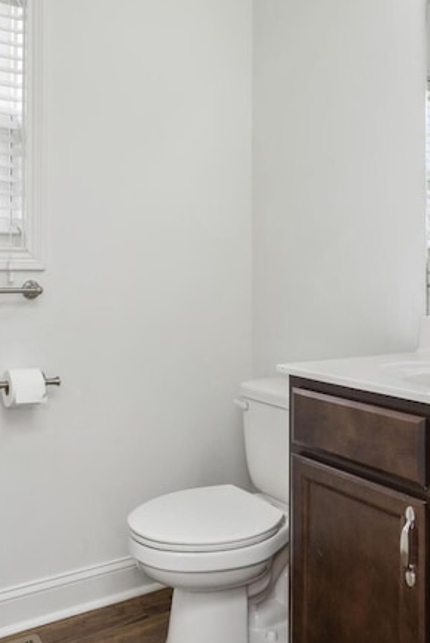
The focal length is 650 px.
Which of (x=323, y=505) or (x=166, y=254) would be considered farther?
(x=166, y=254)

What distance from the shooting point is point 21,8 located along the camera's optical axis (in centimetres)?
197

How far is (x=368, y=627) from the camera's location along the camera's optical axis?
1513mm

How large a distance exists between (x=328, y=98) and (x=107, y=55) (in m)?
0.78

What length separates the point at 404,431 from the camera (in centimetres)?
142

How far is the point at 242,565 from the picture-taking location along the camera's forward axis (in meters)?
1.88

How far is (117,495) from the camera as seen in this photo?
91.3 inches

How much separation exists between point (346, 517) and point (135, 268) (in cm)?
113

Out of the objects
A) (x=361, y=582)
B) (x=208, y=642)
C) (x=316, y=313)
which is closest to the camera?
(x=361, y=582)

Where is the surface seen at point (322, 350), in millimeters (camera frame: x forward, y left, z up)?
(2375, -361, -92)

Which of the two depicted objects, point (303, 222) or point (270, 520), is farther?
point (303, 222)

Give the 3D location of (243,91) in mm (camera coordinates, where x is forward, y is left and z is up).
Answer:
(2585, -109, 931)

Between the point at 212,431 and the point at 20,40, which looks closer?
the point at 20,40

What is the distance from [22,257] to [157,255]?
54 cm

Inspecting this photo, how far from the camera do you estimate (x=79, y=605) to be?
223 centimetres

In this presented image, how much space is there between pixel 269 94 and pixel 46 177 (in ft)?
3.25

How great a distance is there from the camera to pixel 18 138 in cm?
200

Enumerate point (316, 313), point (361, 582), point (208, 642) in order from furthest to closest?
point (316, 313), point (208, 642), point (361, 582)

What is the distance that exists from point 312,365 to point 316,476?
265 millimetres

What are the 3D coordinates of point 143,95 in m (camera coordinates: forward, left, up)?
(2.28, 0.26, 0.82)

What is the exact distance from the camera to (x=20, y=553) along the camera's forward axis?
210cm

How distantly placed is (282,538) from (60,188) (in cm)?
128

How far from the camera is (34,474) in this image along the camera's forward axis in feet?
6.94
